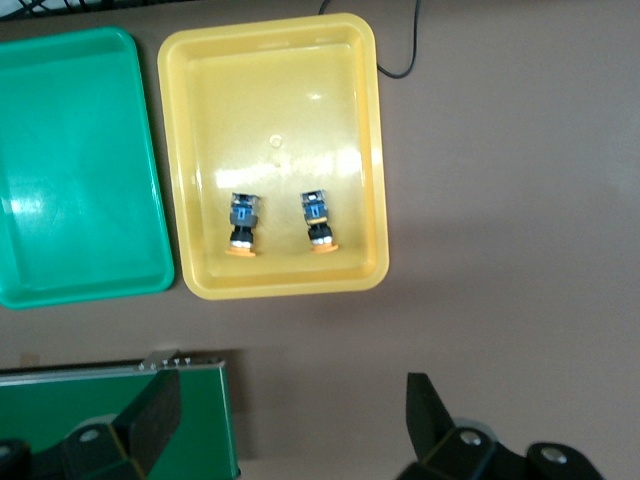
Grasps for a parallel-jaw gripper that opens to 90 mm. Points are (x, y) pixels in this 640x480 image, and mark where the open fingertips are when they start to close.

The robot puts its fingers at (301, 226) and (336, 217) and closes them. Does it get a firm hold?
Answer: Yes

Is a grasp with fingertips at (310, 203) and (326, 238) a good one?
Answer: No

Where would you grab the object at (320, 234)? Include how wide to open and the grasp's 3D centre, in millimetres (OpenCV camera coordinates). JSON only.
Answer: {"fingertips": [[299, 225], [337, 216]], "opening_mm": 50, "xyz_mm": [-5, -27, 501]}

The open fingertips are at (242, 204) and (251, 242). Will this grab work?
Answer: No

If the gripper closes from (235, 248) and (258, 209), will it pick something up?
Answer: No

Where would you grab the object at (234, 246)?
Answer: [[227, 222], [265, 225]]

